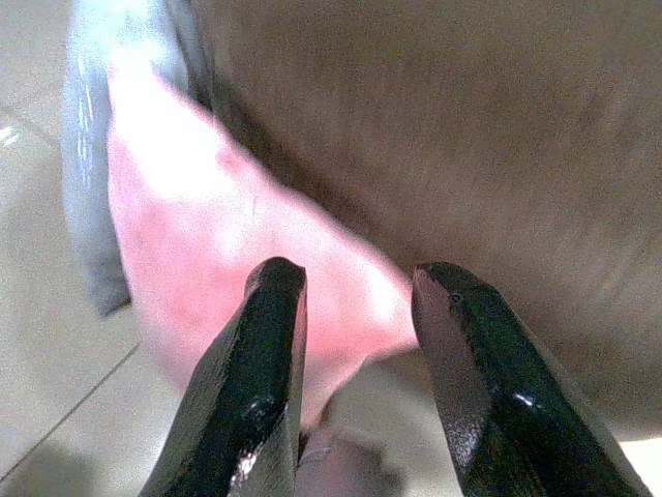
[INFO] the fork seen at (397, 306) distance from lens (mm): Not visible
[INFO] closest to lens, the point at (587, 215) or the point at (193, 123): point at (587, 215)
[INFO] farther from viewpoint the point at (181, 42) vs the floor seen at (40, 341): floor seen at (40, 341)
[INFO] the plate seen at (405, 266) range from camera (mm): No plate in view
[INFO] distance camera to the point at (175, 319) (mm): 280
